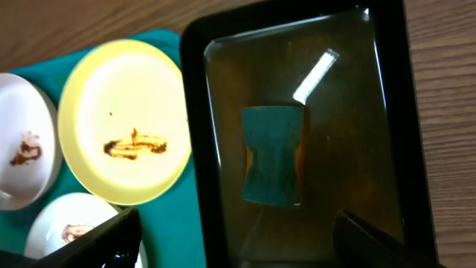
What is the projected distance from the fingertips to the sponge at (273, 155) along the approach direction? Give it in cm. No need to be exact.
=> 12 centimetres
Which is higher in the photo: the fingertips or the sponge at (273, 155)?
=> the sponge at (273, 155)
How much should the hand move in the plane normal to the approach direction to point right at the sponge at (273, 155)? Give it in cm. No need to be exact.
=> 3 centimetres right / 4 centimetres down
